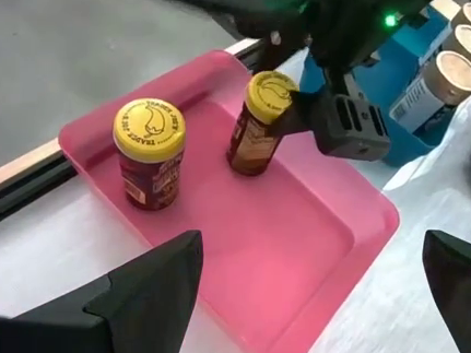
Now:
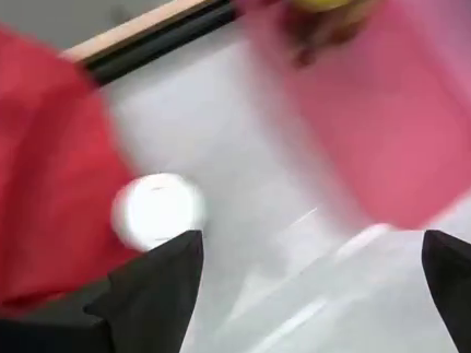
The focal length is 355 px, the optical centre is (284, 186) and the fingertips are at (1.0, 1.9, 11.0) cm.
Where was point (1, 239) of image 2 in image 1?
out of view
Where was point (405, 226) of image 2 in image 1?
out of view
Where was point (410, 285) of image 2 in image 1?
out of view
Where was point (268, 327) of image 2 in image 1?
out of view
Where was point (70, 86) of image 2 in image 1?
out of view
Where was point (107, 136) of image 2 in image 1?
out of view
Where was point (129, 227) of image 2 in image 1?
out of view
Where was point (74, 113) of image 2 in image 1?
out of view
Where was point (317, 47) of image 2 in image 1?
[163, 195]
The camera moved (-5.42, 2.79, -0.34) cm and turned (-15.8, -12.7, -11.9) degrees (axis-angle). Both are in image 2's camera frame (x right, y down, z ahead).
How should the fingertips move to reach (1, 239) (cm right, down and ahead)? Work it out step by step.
Match in image 1: out of view, so can't triangulate
Depth ≈ 24.2 cm
Right of the camera ≈ -19.5 cm
Down from the camera ≈ 3.7 cm
Offset = (right, down, depth) - fingertips = (-19.5, 3.7, 24.2) - (1.0, 1.9, 11.0) = (-20.5, 1.8, 13.2) cm
Would closing now pinch that exact spot? no
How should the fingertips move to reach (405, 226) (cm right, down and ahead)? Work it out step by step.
Match in image 1: out of view, so can't triangulate
Depth ≈ 29.1 cm
Right of the camera = (x - centre x) × depth / focal length = (405 - 284) × 29.1 / 355 = 9.9 cm
Down from the camera = (y - centre y) × depth / focal length = (226 - 186) × 29.1 / 355 = 3.3 cm
Offset = (right, down, depth) - fingertips = (9.9, 3.3, 29.1) - (1.0, 1.9, 11.0) = (8.9, 1.4, 18.1) cm
Would closing now pinch that exact spot? no
